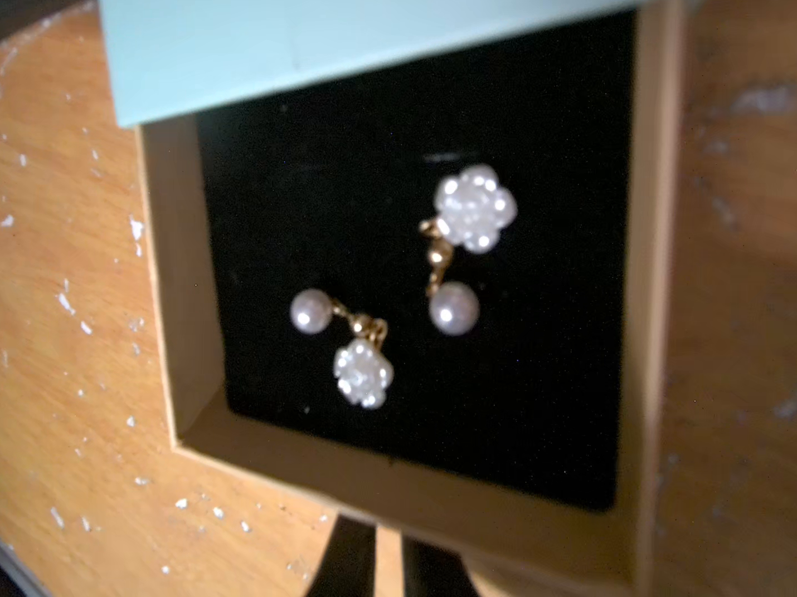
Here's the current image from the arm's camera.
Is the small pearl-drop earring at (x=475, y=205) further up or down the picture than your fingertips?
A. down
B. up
B.
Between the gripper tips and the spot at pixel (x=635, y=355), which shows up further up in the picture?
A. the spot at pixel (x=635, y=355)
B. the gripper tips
A.
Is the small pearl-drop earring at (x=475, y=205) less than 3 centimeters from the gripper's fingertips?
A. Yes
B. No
B.
